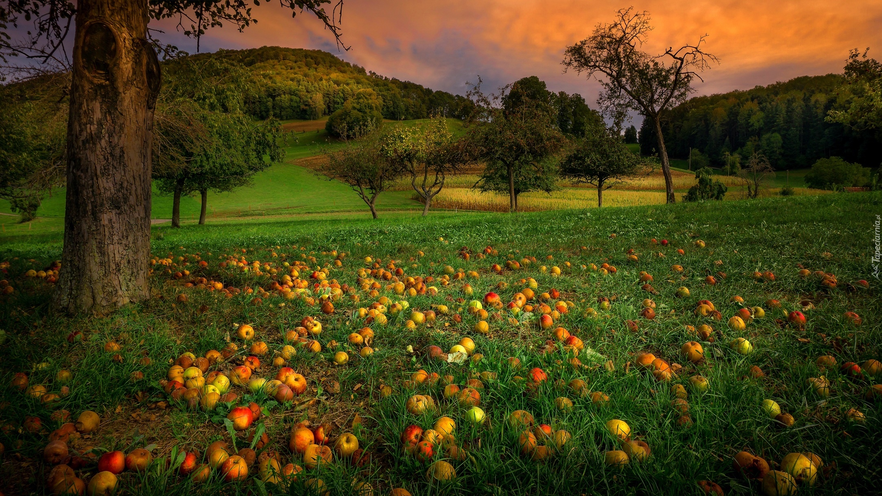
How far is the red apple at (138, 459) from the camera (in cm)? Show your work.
Edge pixels: (125, 459), (152, 459)
Physical size: about 12.4 cm
Size in pixels = 152 - 125 = 27 px
Focal length: about 390 px
Distance from the camera = focal length * physical size / size in pixels = 390 * 12.4 / 27 = 179.1 cm
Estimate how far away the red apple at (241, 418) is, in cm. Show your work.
Edge pixels: (226, 417), (253, 417)
Physical size: about 14.3 cm
Size in pixels = 253 - 226 = 27 px
Distance from the camera = focal length * physical size / size in pixels = 390 * 14.3 / 27 = 206.6 cm
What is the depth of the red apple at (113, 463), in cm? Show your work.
Edge pixels: (98, 462), (125, 462)
Physical size: about 12.0 cm
Size in pixels = 125 - 98 = 27 px
Distance from the camera = focal length * physical size / size in pixels = 390 * 12.0 / 27 = 173.3 cm
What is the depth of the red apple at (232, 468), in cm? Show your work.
Edge pixels: (221, 468), (248, 468)
Physical size: about 12.3 cm
Size in pixels = 248 - 221 = 27 px
Distance from the camera = focal length * physical size / size in pixels = 390 * 12.3 / 27 = 177.7 cm
